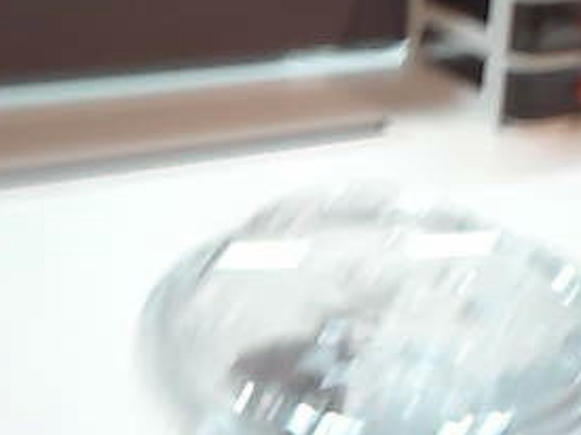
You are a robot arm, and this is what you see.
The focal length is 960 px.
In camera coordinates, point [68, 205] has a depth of 553 mm.
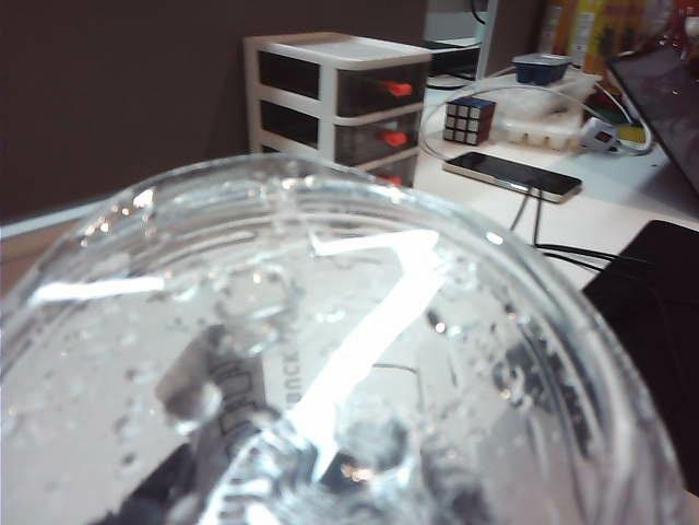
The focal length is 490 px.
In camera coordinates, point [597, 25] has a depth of 855 mm.
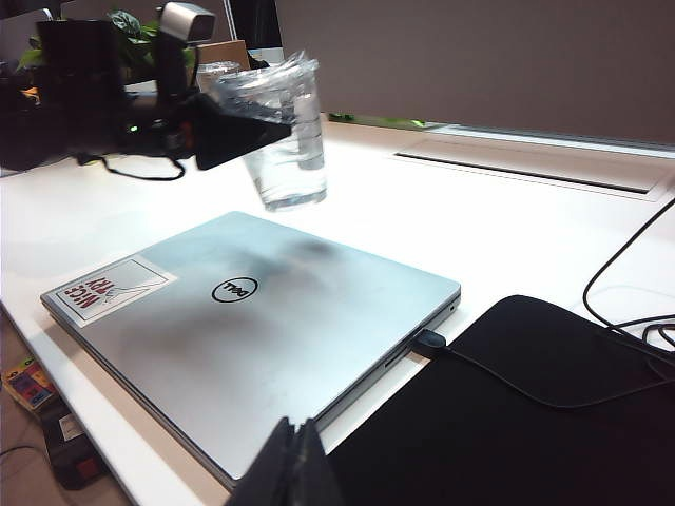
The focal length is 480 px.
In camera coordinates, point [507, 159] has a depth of 696 mm.
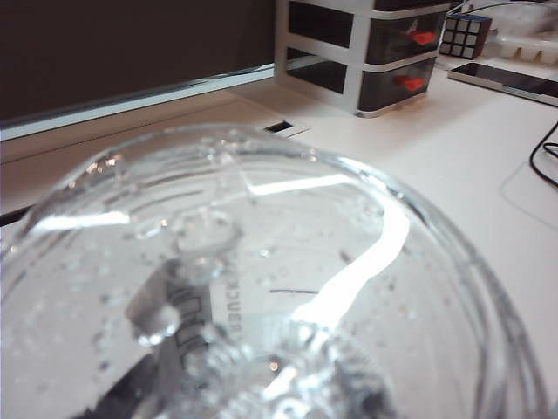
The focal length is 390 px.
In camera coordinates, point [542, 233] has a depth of 281 mm.
